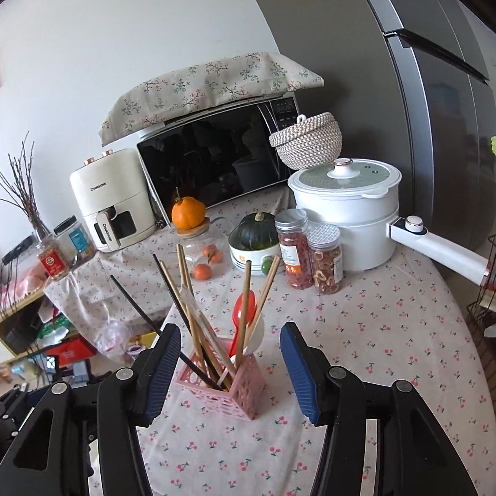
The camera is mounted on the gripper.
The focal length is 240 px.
Is it true that the part of the white electric pot at [354, 195] is anywhere but the right half of the image? -> no
Which half of the photo should I crop off to remove the part of the white electric pot at [354, 195], right or left? -> right
